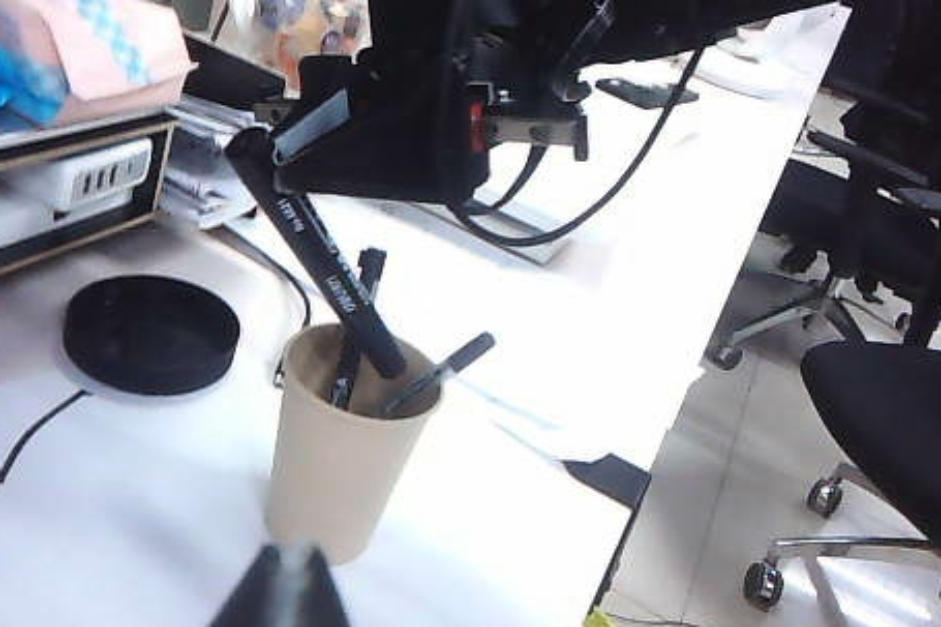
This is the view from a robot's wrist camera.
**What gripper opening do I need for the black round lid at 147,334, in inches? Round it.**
4 in or so.

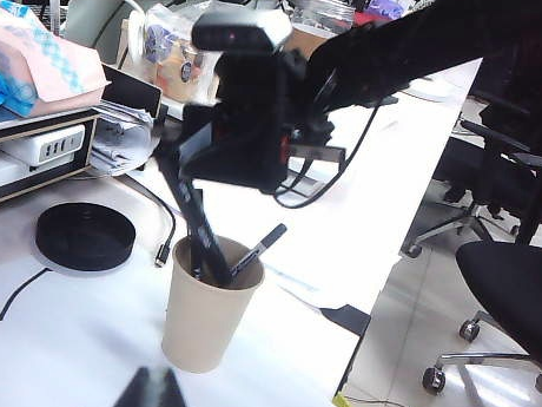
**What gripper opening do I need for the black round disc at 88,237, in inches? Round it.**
4 in or so.

